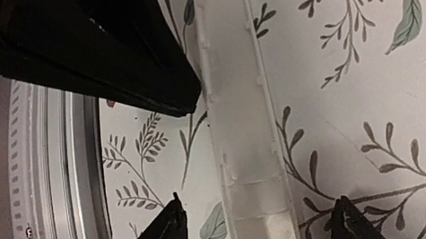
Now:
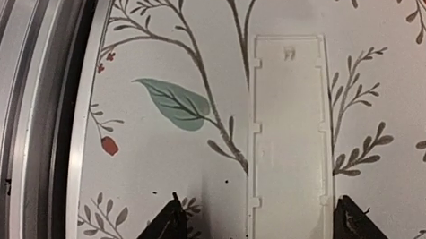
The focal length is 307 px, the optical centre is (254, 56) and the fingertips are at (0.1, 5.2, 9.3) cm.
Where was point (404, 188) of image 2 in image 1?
[296, 47]
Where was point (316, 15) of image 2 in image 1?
out of view
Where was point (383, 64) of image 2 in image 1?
out of view
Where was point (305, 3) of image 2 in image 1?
out of view
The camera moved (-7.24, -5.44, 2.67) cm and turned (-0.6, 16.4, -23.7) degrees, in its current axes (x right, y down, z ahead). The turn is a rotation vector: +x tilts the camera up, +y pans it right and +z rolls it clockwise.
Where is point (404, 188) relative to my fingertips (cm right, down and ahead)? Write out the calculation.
Match in image 1: (296, 47)
Lens distortion: too large to triangulate
Depth ≈ 9.7 cm
Right of the camera ≈ 5.6 cm
Down from the camera ≈ 4.9 cm
Offset = (right, down, depth) - fingertips = (5.6, 4.9, 9.7) - (0.1, 5.2, 9.3) = (5.5, -0.3, 0.4) cm
Would the fingertips close on that exact spot? no
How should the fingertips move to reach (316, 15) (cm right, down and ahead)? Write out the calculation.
Match in image 1: out of view, so can't triangulate
Depth ≈ 12.7 cm
Right of the camera = (x - centre x) * depth / focal length = (316 - 254) * 12.7 / 307 = 2.6 cm
Down from the camera = (y - centre y) * depth / focal length = (15 - 56) * 12.7 / 307 = -1.7 cm
Offset = (right, down, depth) - fingertips = (2.6, -1.7, 12.7) - (0.1, 5.2, 9.3) = (2.5, -6.9, 3.4) cm
Would the fingertips close on that exact spot? no
